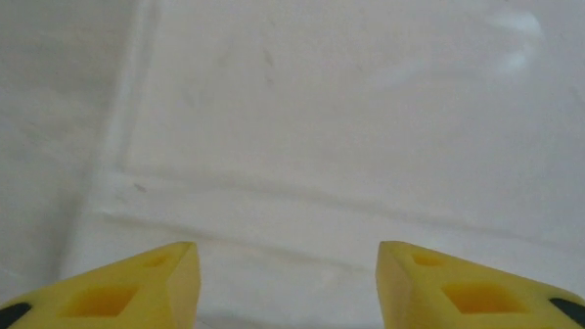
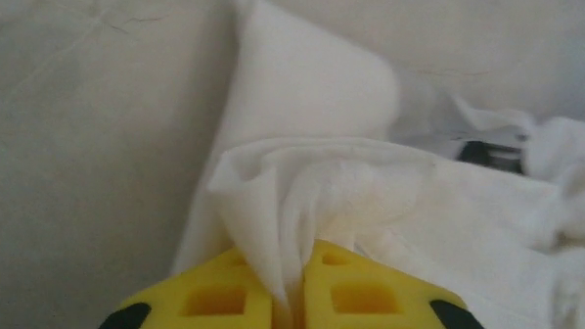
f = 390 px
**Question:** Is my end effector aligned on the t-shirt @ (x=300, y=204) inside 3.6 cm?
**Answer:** yes

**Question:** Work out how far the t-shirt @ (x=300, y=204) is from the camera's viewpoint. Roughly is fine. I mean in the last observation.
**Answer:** 9 cm

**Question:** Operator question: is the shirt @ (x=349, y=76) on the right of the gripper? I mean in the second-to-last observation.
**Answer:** yes

